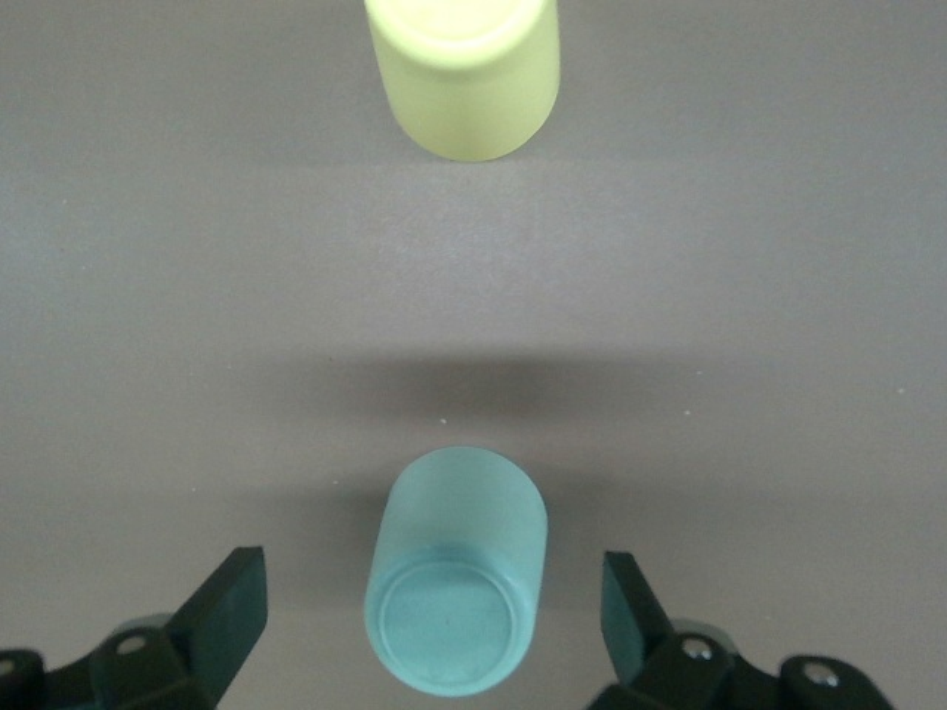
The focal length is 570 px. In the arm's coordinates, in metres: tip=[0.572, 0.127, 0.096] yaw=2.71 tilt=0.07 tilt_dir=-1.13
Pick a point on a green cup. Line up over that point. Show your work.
Green cup: at (455, 570)
Spot straight below the gripper: (446, 537)
Offset right in the image ≈ 0.003 m
Offset up in the image ≈ -0.009 m
Image right, in the arm's axes = (cos(yaw), sin(yaw)) = (cos(2.71), sin(2.71)) = (-0.908, 0.418)
Image up, in the arm's axes = (-sin(yaw), cos(yaw)) = (-0.418, -0.908)
Move = offset right × image right + offset up × image up = 0.003 × (-0.908, 0.418) + (-0.009) × (-0.418, -0.908) = (0.001, 0.009) m
Goal = tip + move = (0.572, 0.127) + (0.001, 0.009) = (0.573, 0.136) m
Length of the move = √(0.001² + 0.009²) = 0.009 m
Lined up to begin with (within 0.02 m)? 0.009 < 0.02, so yes
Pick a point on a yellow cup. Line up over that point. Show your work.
Yellow cup: at (463, 74)
Spot straight below the gripper: (446, 537)
Offset right in the image ≈ 0.008 m
Offset up in the image ≈ 0.145 m
Image right, in the arm's axes = (cos(yaw), sin(yaw)) = (cos(2.71), sin(2.71)) = (-0.908, 0.418)
Image up, in the arm's axes = (-sin(yaw), cos(yaw)) = (-0.418, -0.908)
Move = offset right × image right + offset up × image up = 0.008 × (-0.908, 0.418) + 0.145 × (-0.418, -0.908) = (-0.068, -0.128) m
Goal = tip + move = (0.572, 0.127) + (-0.068, -0.128) = (0.504, -0.001) m
Length of the move = √((-0.068)² + (-0.128)²) = 0.145 m
Lined up to begin with (within 0.02 m)? 0.145 ≥ 0.02, so no
